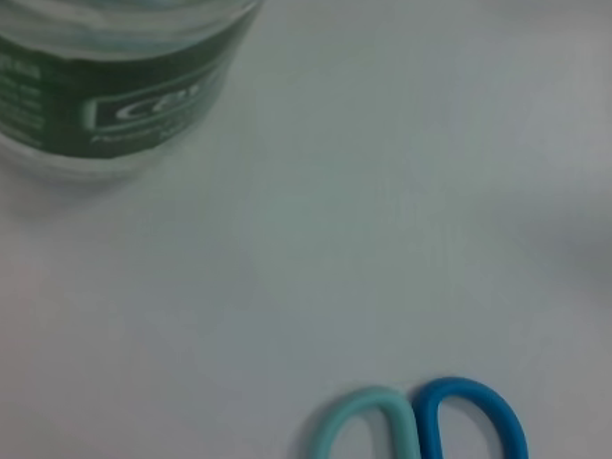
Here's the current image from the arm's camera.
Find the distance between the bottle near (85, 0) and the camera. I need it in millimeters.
99 mm.

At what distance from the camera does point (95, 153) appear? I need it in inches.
6.3 in.

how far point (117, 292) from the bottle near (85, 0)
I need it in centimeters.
10.1 cm.

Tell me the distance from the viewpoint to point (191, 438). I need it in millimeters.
188 mm.

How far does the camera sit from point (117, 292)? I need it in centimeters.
18.9 cm.

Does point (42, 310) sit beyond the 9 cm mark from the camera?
Yes.

